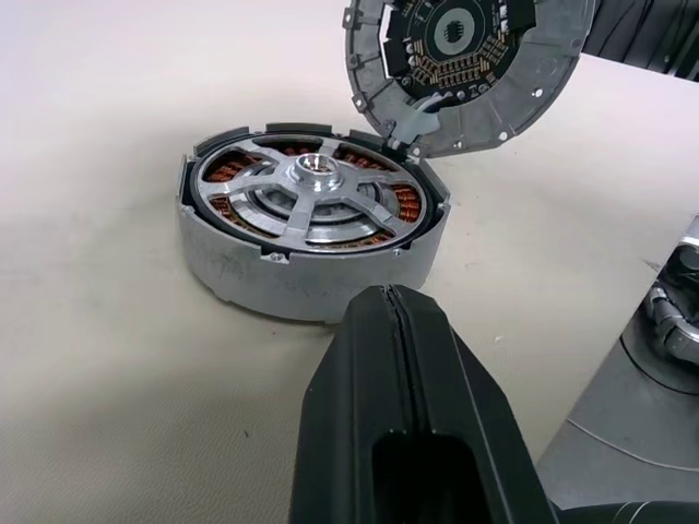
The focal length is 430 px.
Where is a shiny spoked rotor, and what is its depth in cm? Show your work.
Location: (311, 193)
Opposite edges: (192, 190), (424, 196)
Size in pixels = sqrt((424 - 192)^2 + (196 - 190)^2) = 232 px
True size: about 8.0 cm
Distance = focal length * true size / size in pixels = 430 * 8.0 / 232 = 14.8 cm
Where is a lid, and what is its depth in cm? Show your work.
Location: (452, 76)
Opposite edges: (350, 78), (567, 78)
Size in pixels = 567 - 350 = 217 px
True size: about 8.0 cm
Distance = focal length * true size / size in pixels = 430 * 8.0 / 217 = 15.9 cm
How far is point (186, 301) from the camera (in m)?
0.140
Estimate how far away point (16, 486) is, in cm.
9.3
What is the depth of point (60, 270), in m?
0.145
